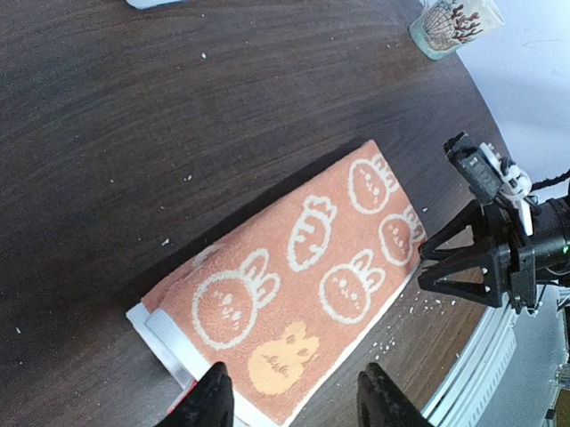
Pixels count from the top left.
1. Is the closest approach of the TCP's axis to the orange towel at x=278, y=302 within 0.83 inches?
no
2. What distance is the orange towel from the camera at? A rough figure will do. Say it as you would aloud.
eight inches
